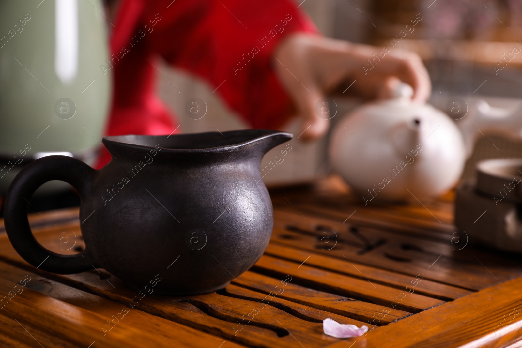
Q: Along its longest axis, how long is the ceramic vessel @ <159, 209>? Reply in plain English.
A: I'd say 12.2 centimetres.
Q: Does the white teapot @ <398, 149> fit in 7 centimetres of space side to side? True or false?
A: false
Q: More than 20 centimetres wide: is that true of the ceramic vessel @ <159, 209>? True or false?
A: false
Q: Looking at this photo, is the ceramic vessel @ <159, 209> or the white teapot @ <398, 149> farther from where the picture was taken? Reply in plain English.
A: That's the white teapot.
